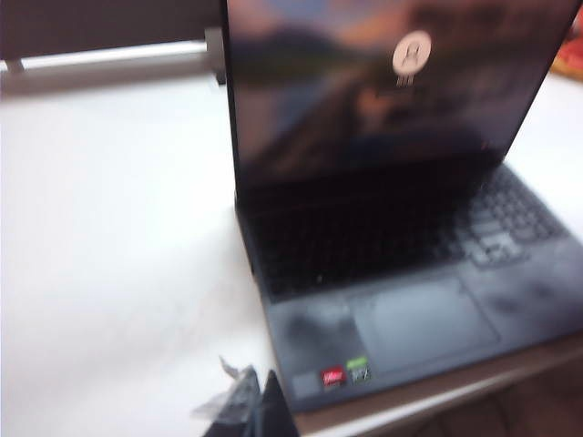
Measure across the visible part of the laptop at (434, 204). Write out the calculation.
Actual size: about 36.6 cm
Edges: (236, 206), (542, 203)
Apparent size = sqrt((542 - 236)^2 + (206 - 203)^2) = 306 px
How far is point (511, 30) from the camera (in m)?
0.40
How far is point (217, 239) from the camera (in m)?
0.46
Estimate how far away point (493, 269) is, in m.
0.42
